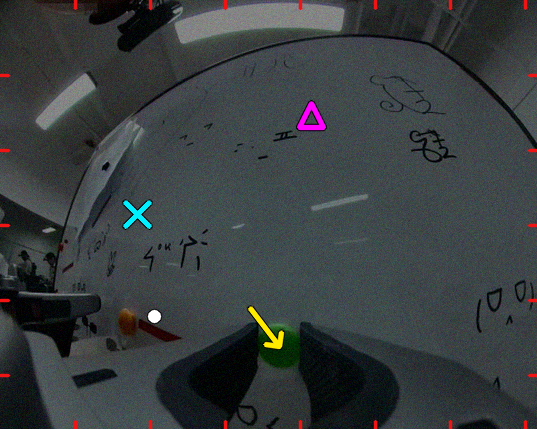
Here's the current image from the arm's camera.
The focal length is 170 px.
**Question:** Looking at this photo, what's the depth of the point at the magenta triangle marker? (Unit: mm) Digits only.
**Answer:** 176

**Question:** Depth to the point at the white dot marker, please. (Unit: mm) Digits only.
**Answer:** 129

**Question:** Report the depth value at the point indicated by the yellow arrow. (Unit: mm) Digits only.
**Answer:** 91

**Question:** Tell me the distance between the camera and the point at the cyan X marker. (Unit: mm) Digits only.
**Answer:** 201

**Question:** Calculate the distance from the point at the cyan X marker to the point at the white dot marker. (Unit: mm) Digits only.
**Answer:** 140

